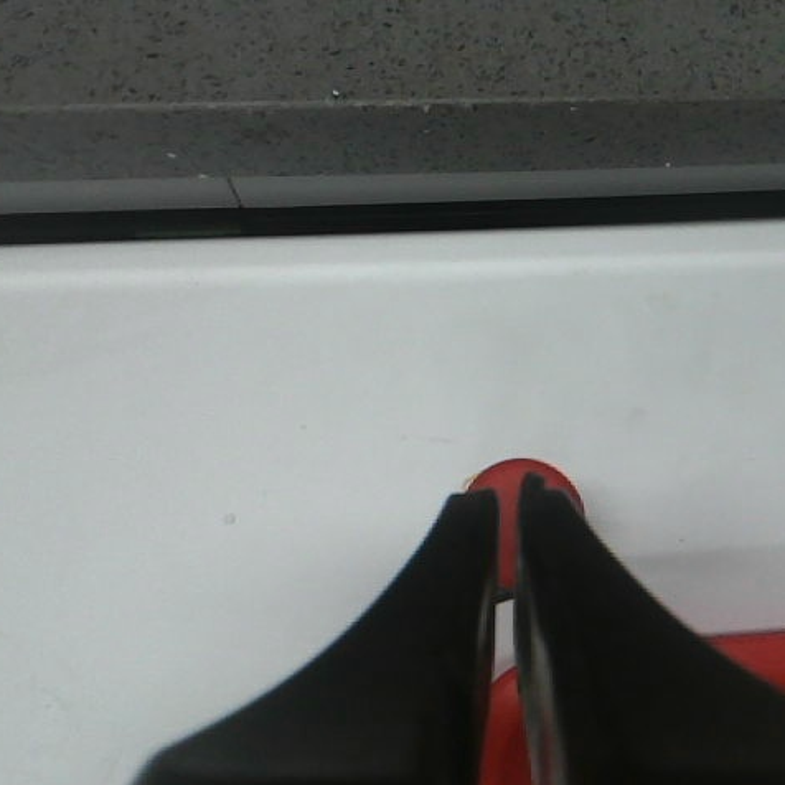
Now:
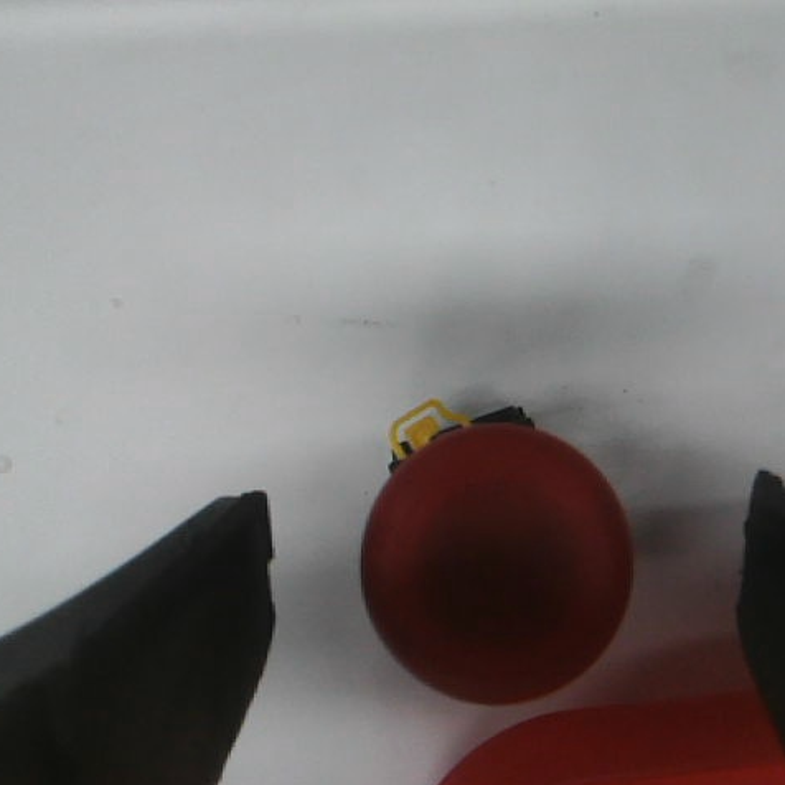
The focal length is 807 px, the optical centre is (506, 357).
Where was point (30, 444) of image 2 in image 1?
[247, 507]
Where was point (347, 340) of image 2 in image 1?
[430, 450]
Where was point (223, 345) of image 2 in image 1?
[359, 452]
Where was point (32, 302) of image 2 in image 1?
[254, 426]
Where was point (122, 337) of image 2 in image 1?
[303, 446]
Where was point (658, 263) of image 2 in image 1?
[611, 408]
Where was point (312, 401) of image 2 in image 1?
[409, 485]
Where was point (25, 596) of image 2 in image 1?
[236, 597]
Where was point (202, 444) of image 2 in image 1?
[344, 509]
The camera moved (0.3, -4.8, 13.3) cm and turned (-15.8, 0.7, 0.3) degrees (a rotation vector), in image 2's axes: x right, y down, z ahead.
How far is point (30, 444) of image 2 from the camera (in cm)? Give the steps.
Match in image 1: (247, 507)
Lens distortion: small
With the camera's turn undone = (247, 507) rotated by (15.8, -0.7, -0.3) degrees = (240, 284)
Parallax in x = 240 - 30 = 210 px
Pixels from centre = 240 - 506 = -266 px
Depth = (focal length × move right - pixels from centre × move ahead) / parallax = (807 × 0.3 - (-266) × 13.3) / 210 = (242.1 - (-3537.8)) / 210 = 3779.9 / 210 = 18.0 cm
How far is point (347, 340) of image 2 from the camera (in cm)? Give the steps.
Match in image 1: (430, 450)
Lens distortion: small
With the camera's turn undone = (430, 450) rotated by (15.8, -0.7, -0.3) degrees = (419, 226)
Parallax in y = 226 - 340 = -114 px
Pixels from centre = 226 - 357 = -131 px
Depth = (focal length × move down - pixels from centre × move ahead) / parallax = (807 × (-4.8) - (-131) × 13.3) / (-114) = (-3873.6 - (-1742.3)) / (-114) = -2131.3 / (-114) = 18.7 cm
